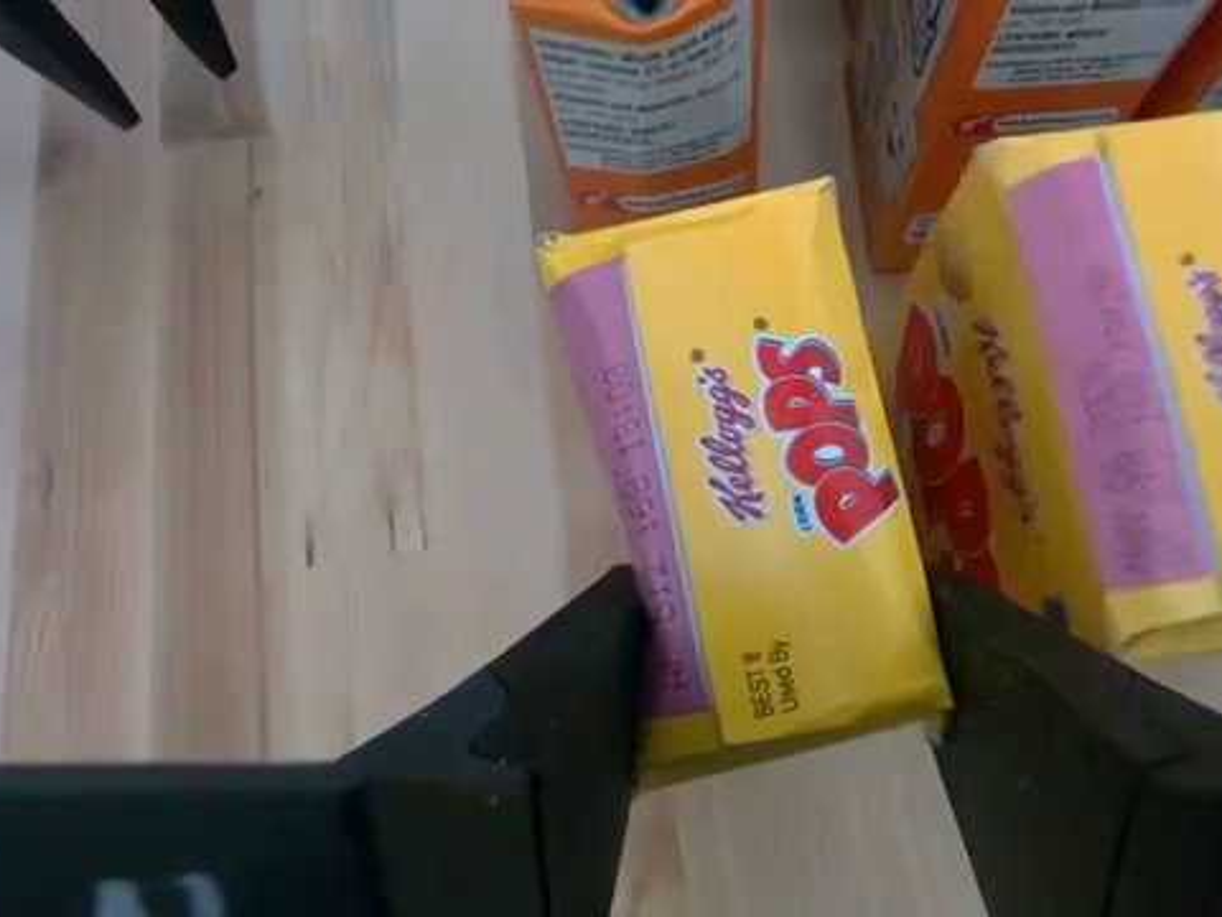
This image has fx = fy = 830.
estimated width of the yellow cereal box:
3.3 cm
